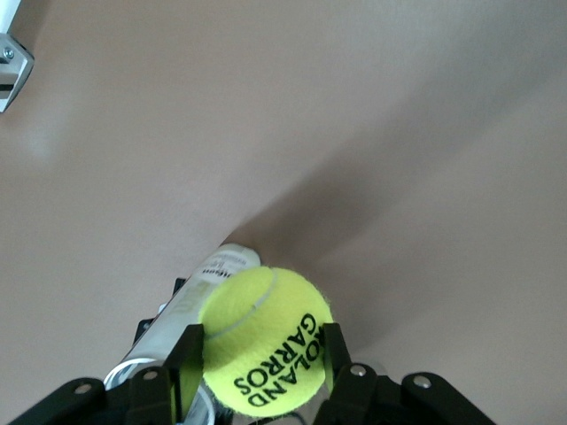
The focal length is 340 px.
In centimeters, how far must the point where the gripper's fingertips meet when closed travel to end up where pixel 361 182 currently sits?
22.8

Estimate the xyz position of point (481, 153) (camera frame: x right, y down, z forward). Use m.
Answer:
(0.184, -0.057, 0.320)

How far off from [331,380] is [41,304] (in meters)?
0.543

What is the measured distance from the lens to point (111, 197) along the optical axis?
41.8 centimetres

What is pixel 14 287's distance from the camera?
504 millimetres

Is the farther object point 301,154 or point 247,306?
point 301,154

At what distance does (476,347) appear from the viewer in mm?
391

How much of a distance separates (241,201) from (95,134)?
0.617 ft

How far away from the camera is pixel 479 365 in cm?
39.8

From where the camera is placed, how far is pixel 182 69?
349 millimetres

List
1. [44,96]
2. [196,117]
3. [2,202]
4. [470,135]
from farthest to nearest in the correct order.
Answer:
[2,202], [44,96], [196,117], [470,135]

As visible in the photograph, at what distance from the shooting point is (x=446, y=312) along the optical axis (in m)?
0.383

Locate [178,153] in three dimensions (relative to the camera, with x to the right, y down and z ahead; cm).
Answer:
(-11.9, -6.7, 38.2)

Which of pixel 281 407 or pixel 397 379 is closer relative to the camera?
pixel 281 407

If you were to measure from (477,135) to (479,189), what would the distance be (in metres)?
0.054

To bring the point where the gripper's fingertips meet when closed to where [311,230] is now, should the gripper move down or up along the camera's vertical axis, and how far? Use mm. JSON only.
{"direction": "up", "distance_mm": 41}

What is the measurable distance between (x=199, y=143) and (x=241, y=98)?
0.068 m

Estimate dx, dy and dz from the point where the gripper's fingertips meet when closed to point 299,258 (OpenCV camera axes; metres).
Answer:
(0.026, -0.009, 0.231)

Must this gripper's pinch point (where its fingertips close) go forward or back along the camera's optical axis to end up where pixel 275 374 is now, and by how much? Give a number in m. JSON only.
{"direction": "back", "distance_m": 0.028}

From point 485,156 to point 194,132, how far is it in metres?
0.292

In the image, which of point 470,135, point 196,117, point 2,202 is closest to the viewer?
point 470,135

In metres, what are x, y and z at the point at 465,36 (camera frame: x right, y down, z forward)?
(0.155, -0.152, 0.291)

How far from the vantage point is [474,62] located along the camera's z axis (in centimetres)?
29.7

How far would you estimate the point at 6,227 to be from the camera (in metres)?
0.468

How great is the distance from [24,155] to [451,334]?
55.9cm

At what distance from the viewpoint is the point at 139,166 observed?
1.303ft
